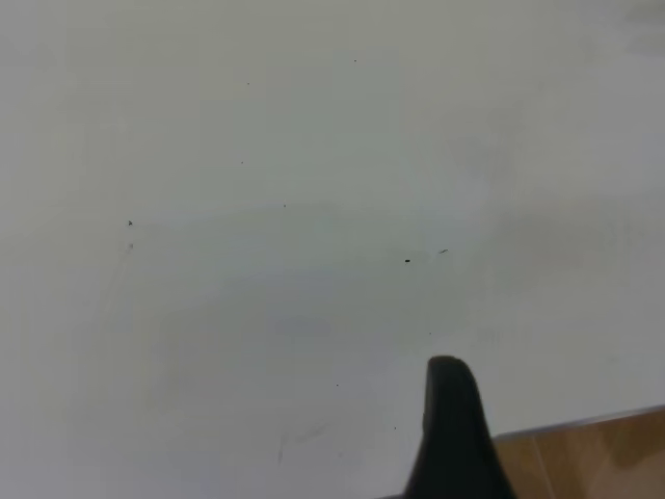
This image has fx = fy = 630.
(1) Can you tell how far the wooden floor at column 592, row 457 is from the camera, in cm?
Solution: Depth: 41.6 centimeters.
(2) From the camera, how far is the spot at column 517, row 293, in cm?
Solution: Maybe 46.4 centimeters.
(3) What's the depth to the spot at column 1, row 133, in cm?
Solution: It's roughly 52.3 centimeters from the lens.
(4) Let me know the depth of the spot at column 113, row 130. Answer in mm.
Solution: I'd say 525 millimeters.
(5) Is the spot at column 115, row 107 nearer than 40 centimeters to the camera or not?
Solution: Nope
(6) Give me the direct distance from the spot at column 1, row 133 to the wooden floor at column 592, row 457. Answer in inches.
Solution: Around 20.0 inches.
